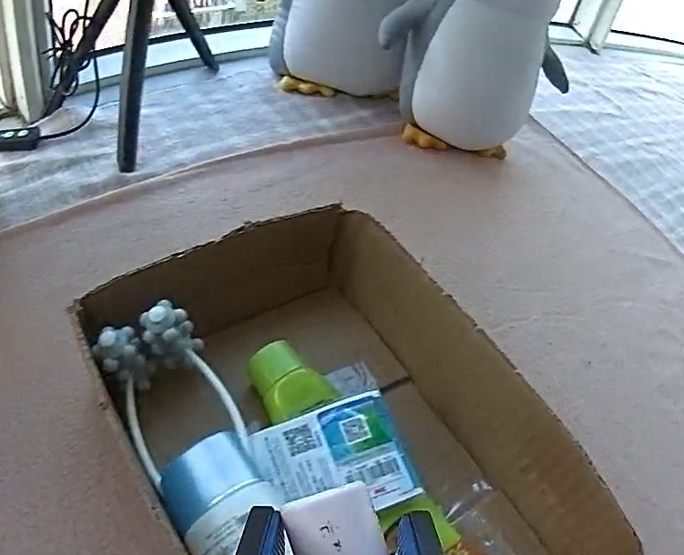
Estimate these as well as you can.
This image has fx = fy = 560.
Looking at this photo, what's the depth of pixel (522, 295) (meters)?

0.397 meters

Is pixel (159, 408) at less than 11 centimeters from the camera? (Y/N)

N

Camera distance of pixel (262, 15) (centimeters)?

59.7 centimeters

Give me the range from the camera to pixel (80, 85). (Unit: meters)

0.490 meters

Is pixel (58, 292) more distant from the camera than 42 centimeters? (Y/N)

N

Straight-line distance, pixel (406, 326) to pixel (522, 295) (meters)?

0.127 meters

